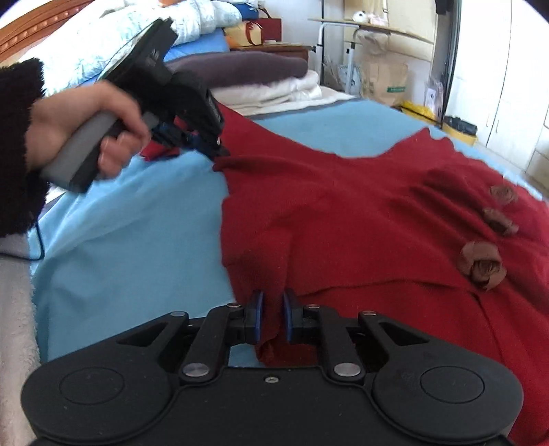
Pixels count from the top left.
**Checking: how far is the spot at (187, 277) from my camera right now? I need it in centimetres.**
around 19.7 centimeters

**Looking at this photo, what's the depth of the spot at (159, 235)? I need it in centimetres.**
around 23.3 centimeters

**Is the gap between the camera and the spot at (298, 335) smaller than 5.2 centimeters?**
no

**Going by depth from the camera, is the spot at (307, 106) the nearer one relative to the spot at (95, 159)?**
no

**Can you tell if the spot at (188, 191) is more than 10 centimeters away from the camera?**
yes

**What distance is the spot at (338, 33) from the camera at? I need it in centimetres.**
around 139.4 centimeters

